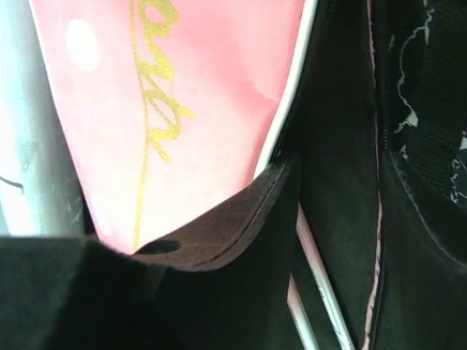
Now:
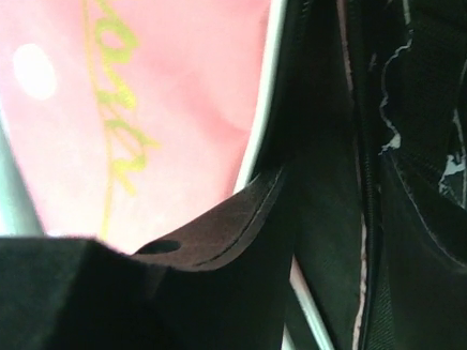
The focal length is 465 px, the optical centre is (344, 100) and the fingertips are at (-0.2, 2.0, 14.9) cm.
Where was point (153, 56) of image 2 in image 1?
[192, 29]
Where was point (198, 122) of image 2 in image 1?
[230, 92]
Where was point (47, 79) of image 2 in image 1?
[93, 52]
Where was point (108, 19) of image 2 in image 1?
out of view
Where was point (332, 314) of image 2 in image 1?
[347, 295]
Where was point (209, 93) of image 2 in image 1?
[247, 64]
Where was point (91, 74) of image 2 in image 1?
[133, 47]
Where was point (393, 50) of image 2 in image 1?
[411, 31]
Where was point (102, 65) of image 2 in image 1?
[143, 39]
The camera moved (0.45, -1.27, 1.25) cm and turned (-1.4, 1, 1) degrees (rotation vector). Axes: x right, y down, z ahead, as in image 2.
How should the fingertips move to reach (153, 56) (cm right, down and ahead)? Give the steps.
Match in image 1: (192, 29)
Lens distortion: small
Without the rotation = (192, 29) rotated by (1.4, -1, -1) degrees = (181, 20)
Parallax in y = 20 − 56 = -36 px
Pixels from centre = 20 − 100 = -80 px
Depth = (focal length × move down − pixels from centre × move ahead) / parallax = (465 × (-1.27) − (-80) × 1.25) / (-36) = (-590.55 − (-100)) / (-36) = -490.55 / (-36) = 13.6 cm
Right of the camera = (x − centre x) × depth / focal length = (153 − 344) × 13.6 / 465 = -5.6 cm
Down from the camera = (y − centre y) × depth / focal length = (56 − 100) × 13.6 / 465 = -1.3 cm
Offset = (right, down, depth) − fingertips = (-5.6, -1.3, 13.6) − (-0.2, 2.0, 14.9) = (-5.4, -3.3, -1.3) cm
Would the fingertips close on that exact spot? no
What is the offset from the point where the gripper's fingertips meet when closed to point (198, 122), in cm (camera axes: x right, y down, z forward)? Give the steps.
Match in image 1: (230, 92)
Lens distortion: small
Without the rotation = (230, 92) rotated by (1.4, -1, -1) degrees = (221, 83)
Parallax in y = 83 − 122 = -39 px
Pixels from centre = 83 − 100 = -17 px
Depth = (focal length × move down − pixels from centre × move ahead) / parallax = (465 × (-1.27) − (-17) × 1.25) / (-39) = (-590.55 − (-21.25)) / (-39) = -569.3 / (-39) = 14.6 cm
Right of the camera = (x − centre x) × depth / focal length = (198 − 344) × 14.6 / 465 = -4.6 cm
Down from the camera = (y − centre y) × depth / focal length = (122 − 100) × 14.6 / 465 = 0.7 cm
Offset = (right, down, depth) − fingertips = (-4.6, 0.7, 14.6) − (-0.2, 2.0, 14.9) = (-4.4, -1.3, -0.3) cm
Would the fingertips close on that exact spot? maybe
